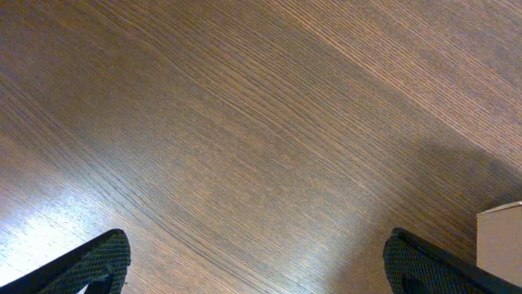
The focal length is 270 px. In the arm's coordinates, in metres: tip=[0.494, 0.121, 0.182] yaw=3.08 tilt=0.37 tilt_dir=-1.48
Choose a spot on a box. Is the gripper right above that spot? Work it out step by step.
Box: at (499, 221)
Spot straight below the gripper: (272, 162)
Error right in the picture ≈ 0.210 m
Error up in the picture ≈ -0.046 m
Picture right, in the arm's axes = (cos(yaw), sin(yaw)) = (cos(3.08), sin(3.08)) = (-0.998, 0.062)
Picture up, in the arm's axes = (-sin(yaw), cos(yaw)) = (-0.062, -0.998)
Move = error right · picture right + error up · picture up = 0.210 · (-0.998, 0.062) + (-0.046) · (-0.062, -0.998) = (-0.207, 0.059) m
Target = tip + move = (0.494, 0.121) + (-0.207, 0.059) = (0.287, 0.180) m
Distance to move = √((-0.207)² + 0.059²) = 0.215 m
Lined up (within 0.02 m)? 0.215 ≥ 0.02, so no
